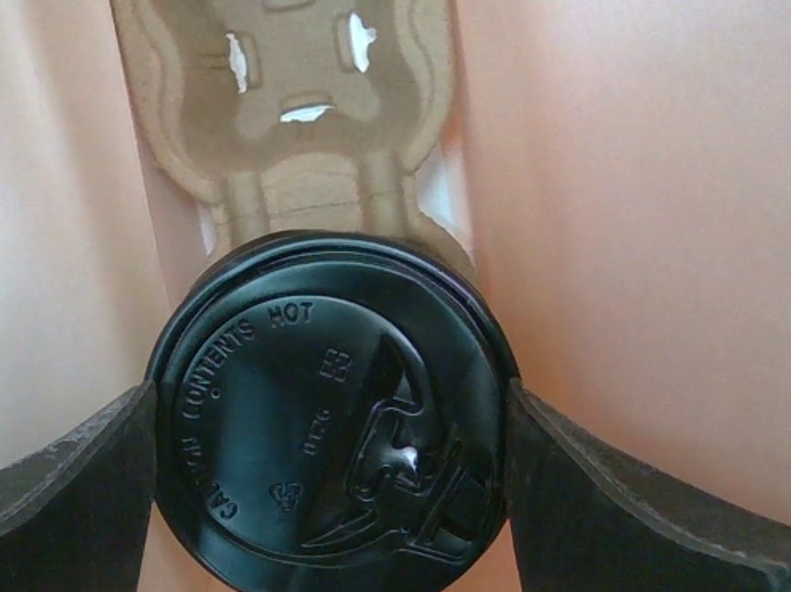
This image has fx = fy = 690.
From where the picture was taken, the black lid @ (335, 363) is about 5.4 in away.
